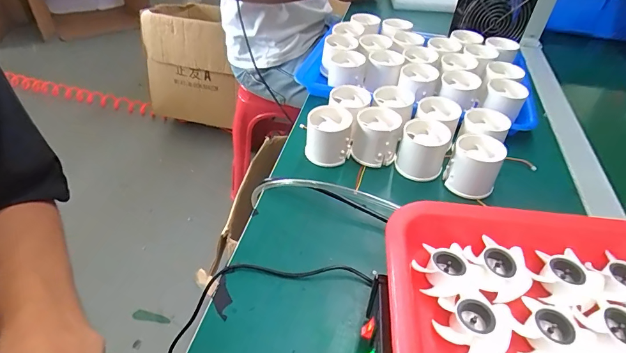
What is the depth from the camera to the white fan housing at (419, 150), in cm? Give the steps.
Edges: (432, 119), (415, 181)
Actual size across the view ≈ 7.5 cm
Apparent size = sqrt((432 - 415)^2 + (181 - 119)^2) = 64 px
Focal length ≈ 380 px
Depth = focal length * actual size / apparent size = 380 * 7.5 / 64 = 44.5 cm
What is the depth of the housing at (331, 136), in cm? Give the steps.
Edges: (328, 105), (328, 167)
Actual size across the view ≈ 7.5 cm
Apparent size = 167 - 105 = 62 px
Depth = focal length * actual size / apparent size = 380 * 7.5 / 62 = 46.0 cm
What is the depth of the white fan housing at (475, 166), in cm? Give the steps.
Edges: (486, 135), (461, 197)
Actual size across the view ≈ 7.4 cm
Apparent size = sqrt((486 - 461)^2 + (197 - 135)^2) = 67 px
Depth = focal length * actual size / apparent size = 380 * 7.4 / 67 = 42.0 cm
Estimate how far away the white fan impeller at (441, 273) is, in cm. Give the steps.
Edges: (413, 269), (480, 269)
Actual size across the view ≈ 4.6 cm
Apparent size = 480 - 413 = 67 px
Depth = focal length * actual size / apparent size = 380 * 4.6 / 67 = 26.1 cm
